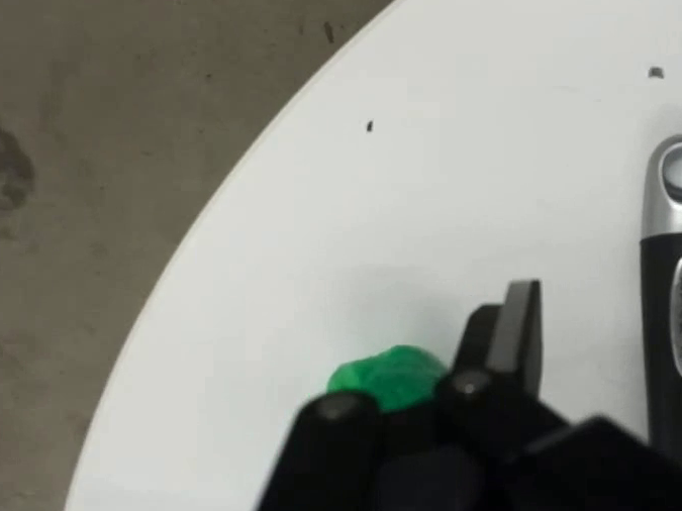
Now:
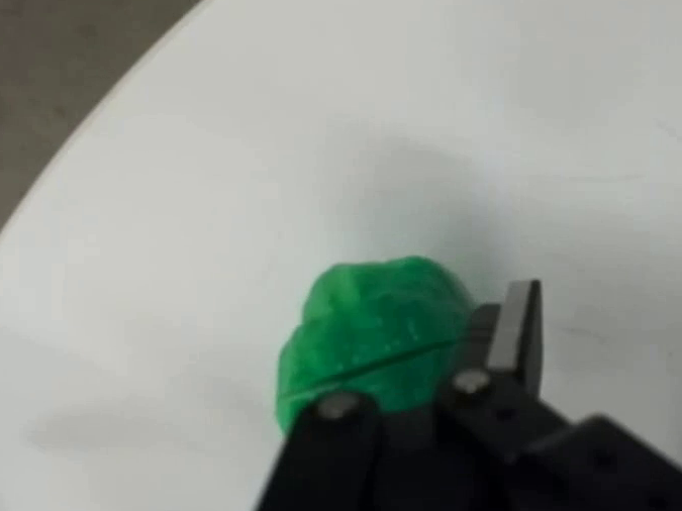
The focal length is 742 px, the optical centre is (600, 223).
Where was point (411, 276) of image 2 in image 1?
[396, 358]
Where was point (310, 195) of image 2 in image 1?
[312, 323]
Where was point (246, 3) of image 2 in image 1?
[234, 201]
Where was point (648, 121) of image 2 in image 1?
[532, 204]
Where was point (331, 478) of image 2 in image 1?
on the gripper
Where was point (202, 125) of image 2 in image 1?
[223, 295]
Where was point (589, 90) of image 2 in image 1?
[486, 194]
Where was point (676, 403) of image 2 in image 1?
[615, 401]
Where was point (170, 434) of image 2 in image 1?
out of view
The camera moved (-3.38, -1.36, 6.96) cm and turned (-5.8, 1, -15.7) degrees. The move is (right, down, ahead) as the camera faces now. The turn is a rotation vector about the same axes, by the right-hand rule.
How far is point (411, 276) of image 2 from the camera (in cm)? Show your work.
Same point in image 1: (396, 358)
Lens distortion: small
With the camera's turn undone = (396, 358) rotated by (5.8, -1, 15.7) degrees = (365, 222)
Shift in y = 222 − 276 = -54 px
Pixels from centre = 222 − 223 = -1 px
Depth = (focal length × move down − pixels from centre × move ahead) ÷ shift = (742 × (-1.36) − (-1) × 6.96) ÷ (-54) = (-1009.12 − (-6.96)) ÷ (-54) = -1002.16 ÷ (-54) = 18.6 cm
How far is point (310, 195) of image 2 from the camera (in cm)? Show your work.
Same point in image 1: (312, 323)
Lens distortion: small
With the camera's turn undone = (312, 323) rotated by (5.8, -1, 15.7) degrees = (292, 165)
Shift in y = 165 − 195 = -30 px
Pixels from centre = 165 − 223 = -58 px
Depth = (focal length × move down − pixels from centre × move ahead) ÷ shift = (742 × (-1.36) − (-58) × 6.96) ÷ (-30) = (-1009.12 − (-403.68)) ÷ (-30) = -605.44 ÷ (-30) = 20.2 cm
